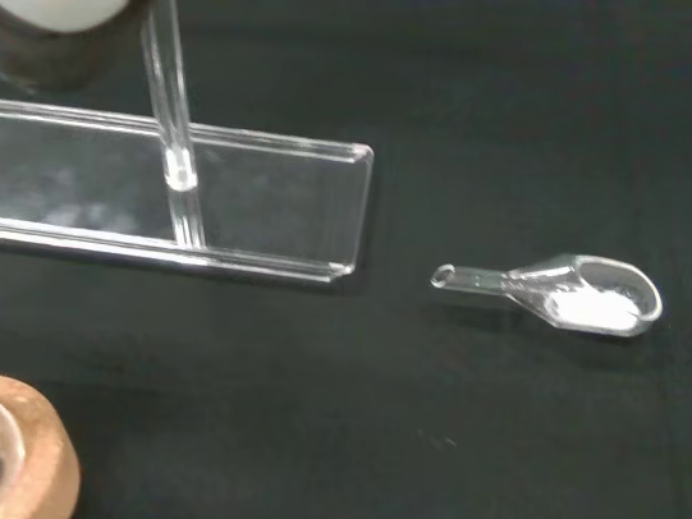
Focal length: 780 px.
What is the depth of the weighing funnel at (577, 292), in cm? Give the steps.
Physical size ≈ 11.1 cm
Edge pixels: (435, 271), (663, 305)
Apparent size = √((663 − 435)² + (305 − 271)²) = 231 px
Depth = focal length × physical size / apparent size = 780 × 11.1 / 231 = 37.5 cm
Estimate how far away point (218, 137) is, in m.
0.455
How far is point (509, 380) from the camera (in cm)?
36.0
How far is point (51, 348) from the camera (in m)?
0.365
